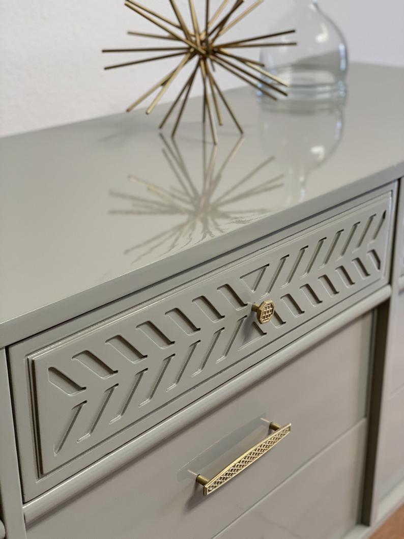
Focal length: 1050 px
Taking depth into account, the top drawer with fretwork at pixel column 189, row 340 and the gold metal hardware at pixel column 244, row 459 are 8.2 inches apart.
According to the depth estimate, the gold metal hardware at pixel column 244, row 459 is 49.7 inches from the camera.
